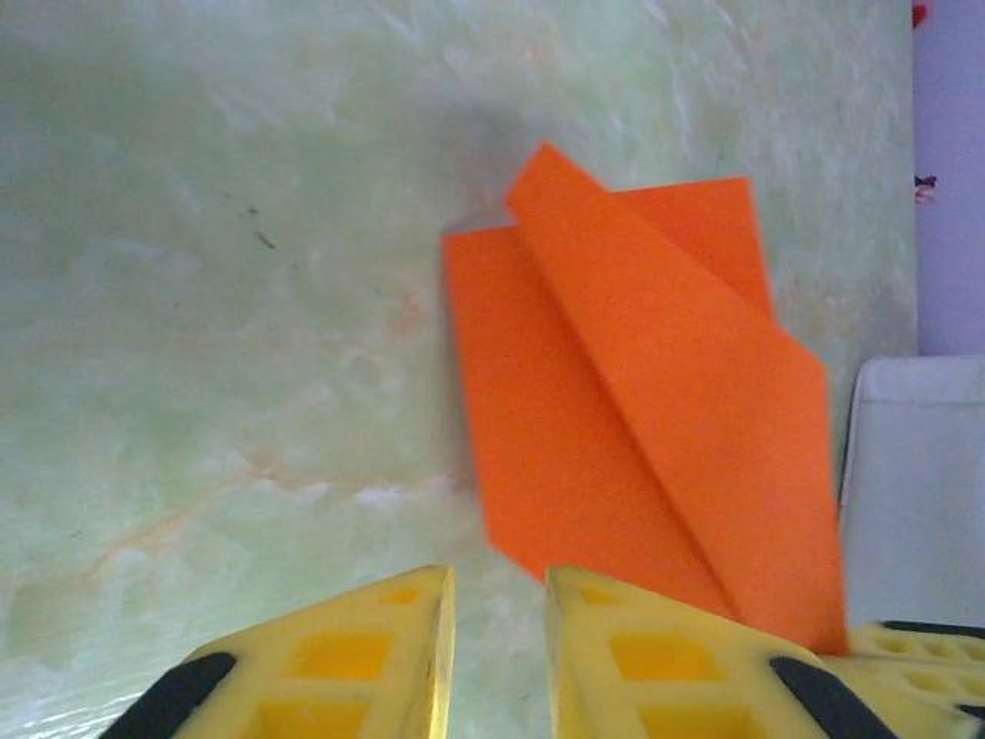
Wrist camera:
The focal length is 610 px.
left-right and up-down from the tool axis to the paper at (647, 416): right 41 mm / down 22 mm
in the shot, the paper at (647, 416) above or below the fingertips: above
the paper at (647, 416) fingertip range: 87 mm
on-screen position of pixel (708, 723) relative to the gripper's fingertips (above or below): below
